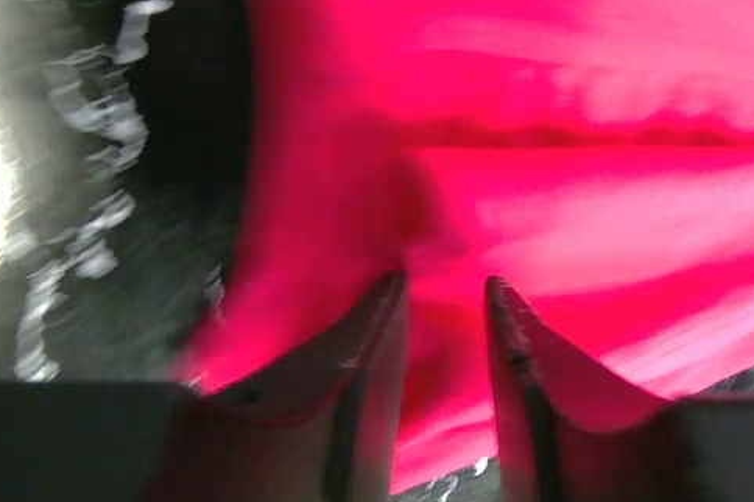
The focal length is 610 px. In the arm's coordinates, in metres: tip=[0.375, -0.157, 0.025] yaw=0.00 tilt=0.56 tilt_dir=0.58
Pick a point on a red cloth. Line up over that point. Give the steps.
Red cloth: at (591, 67)
Spot straight below the gripper: (431, 274)
Offset right in the image ~ 0.047 m
Offset up in the image ~ 0.046 m
Image right, in the arm's axes = (cos(yaw), sin(yaw)) = (cos(0.00), sin(0.00)) = (1.000, 0.000)
Image up, in the arm's axes = (-sin(yaw), cos(yaw)) = (0.000, 1.000)
Move = offset right * image right + offset up * image up = 0.047 * (1.000, 0.000) + 0.046 * (0.000, 1.000) = (0.047, 0.046) m
New position = tip + move = (0.375, -0.157) + (0.047, 0.046) = (0.422, -0.111) m
Length of the move = sqrt(0.047**2 + 0.046**2) = 0.066 m
Lined up before the move (within 0.02 m)? 0.066 >= 0.02, so no
